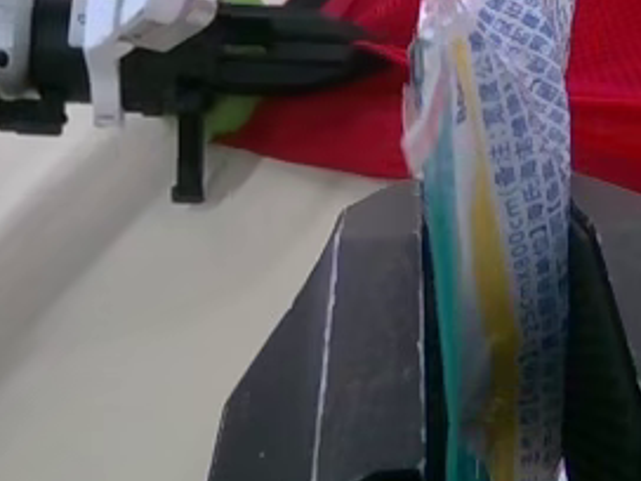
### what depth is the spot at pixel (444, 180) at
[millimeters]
70 mm

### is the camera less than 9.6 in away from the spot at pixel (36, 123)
no

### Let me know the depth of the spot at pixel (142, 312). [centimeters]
35.2 cm

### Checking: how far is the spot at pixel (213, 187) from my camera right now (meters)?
0.384 m

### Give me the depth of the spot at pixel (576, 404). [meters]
0.072 m

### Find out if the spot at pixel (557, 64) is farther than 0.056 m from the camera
yes

